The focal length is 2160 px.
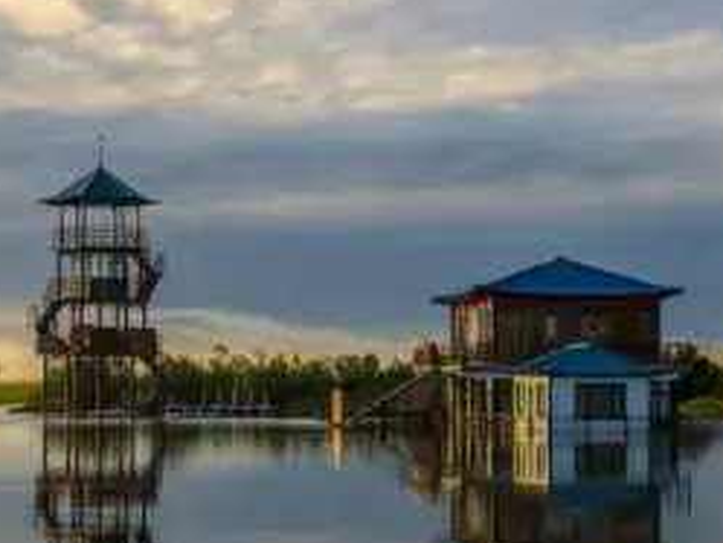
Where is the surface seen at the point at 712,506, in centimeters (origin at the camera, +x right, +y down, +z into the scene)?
(677, 460, 4165)

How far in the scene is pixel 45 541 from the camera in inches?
1421

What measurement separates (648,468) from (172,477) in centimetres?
1145

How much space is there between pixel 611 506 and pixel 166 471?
17.3 m

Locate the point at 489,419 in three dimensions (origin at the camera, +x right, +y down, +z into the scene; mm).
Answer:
(4074, 4759, 69761)

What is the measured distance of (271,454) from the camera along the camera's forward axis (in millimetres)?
65295

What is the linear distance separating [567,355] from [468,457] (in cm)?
611

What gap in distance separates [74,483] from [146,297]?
29.8 m

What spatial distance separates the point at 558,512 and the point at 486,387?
33375 mm

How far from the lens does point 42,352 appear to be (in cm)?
8384

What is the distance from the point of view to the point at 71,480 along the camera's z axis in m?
52.6

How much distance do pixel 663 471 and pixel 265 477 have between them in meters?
9.53

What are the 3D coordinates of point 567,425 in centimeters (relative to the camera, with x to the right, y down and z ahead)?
(617, 466, 6538)

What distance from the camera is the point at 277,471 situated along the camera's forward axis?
55.6 m

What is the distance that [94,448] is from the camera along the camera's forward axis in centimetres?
7013

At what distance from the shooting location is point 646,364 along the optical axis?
6606cm

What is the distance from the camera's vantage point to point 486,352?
2739 inches

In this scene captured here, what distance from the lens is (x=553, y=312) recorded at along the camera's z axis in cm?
6817
